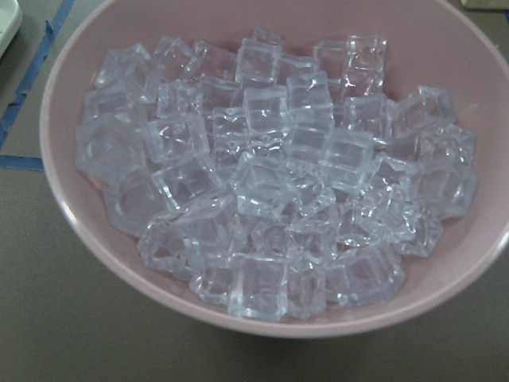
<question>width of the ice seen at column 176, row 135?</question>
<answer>1.2 inches</answer>
